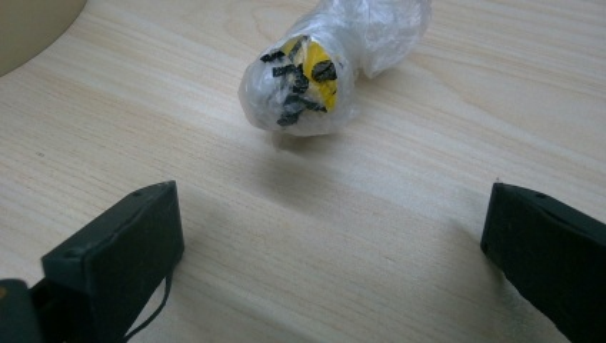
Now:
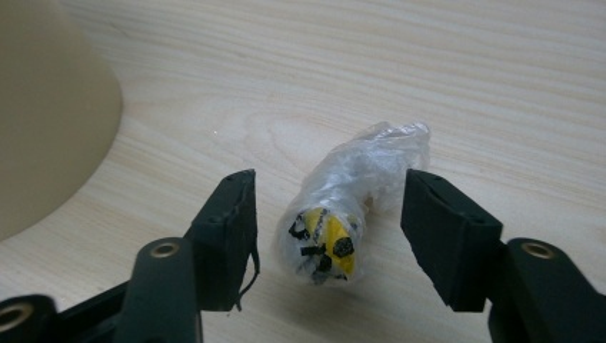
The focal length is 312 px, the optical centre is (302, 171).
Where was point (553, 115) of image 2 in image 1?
[567, 16]
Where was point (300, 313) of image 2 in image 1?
[272, 186]
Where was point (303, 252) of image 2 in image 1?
[276, 72]
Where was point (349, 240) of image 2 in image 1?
[332, 65]
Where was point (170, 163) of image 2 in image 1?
[139, 40]
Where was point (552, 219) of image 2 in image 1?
[563, 109]
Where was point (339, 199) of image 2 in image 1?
[323, 36]
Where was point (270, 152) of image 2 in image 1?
[252, 35]
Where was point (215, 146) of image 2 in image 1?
[191, 27]
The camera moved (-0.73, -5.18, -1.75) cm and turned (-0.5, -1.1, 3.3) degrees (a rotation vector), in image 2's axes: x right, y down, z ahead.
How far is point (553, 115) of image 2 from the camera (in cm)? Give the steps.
Same point in image 1: (567, 16)
Lens distortion: small
Corrected for the turn = (567, 16) rotated by (0.5, 1.1, -3.3) degrees = (569, -6)
Shift in y = -6 − 115 = -121 px
Pixels from centre = -6 − 171 = -177 px
Depth = (focal length × move down − pixels from centre × move ahead) / shift = (312 × (-5.18) − (-177) × (-1.75)) / (-121) = (-1616.16 − 309.75) / (-121) = -1925.91 / (-121) = 15.9 cm
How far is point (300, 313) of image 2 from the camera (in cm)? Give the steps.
Same point in image 1: (272, 186)
Lens distortion: small
Corrected for the turn = (272, 186) rotated by (0.5, 1.1, -3.3) degrees = (279, 185)
Shift in y = 185 − 313 = -128 px
Pixels from centre = 185 − 171 = 14 px
Depth = (focal length × move down − pixels from centre × move ahead) / shift = (312 × (-5.18) − 14 × (-1.75)) / (-128) = (-1616.16 − (-24.5)) / (-128) = -1591.66 / (-128) = 12.4 cm
